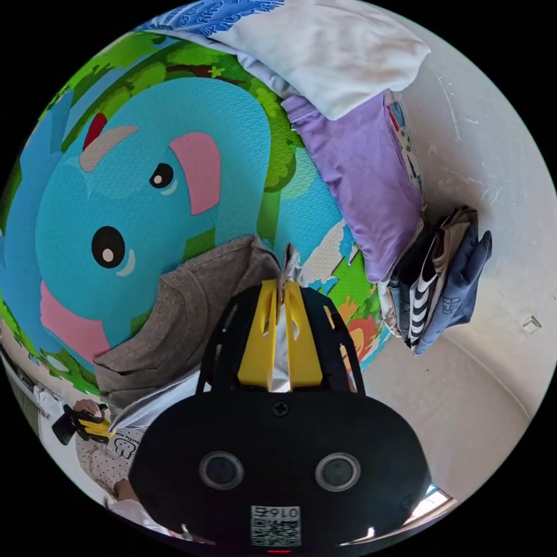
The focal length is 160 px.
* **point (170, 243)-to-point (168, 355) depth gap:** 0.05m
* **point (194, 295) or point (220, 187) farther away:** Point (194, 295)
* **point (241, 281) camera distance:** 0.27m
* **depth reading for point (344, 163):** 0.23m
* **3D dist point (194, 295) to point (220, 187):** 0.17m
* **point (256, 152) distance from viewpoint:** 0.20m
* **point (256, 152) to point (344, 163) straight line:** 0.15m
